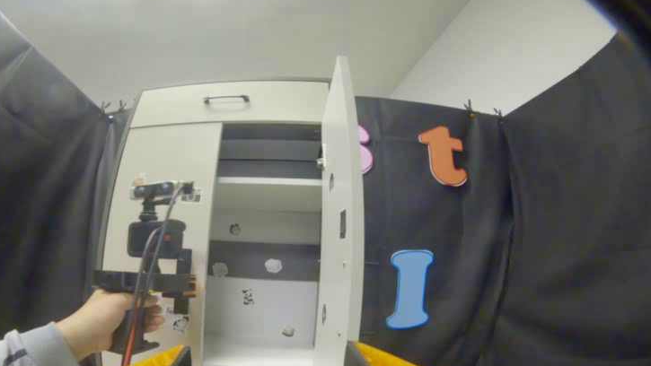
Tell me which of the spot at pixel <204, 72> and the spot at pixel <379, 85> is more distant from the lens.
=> The spot at pixel <379, 85>
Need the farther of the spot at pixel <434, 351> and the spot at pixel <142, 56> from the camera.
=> The spot at pixel <142, 56>
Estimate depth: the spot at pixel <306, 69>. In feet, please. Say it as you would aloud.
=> Nine feet
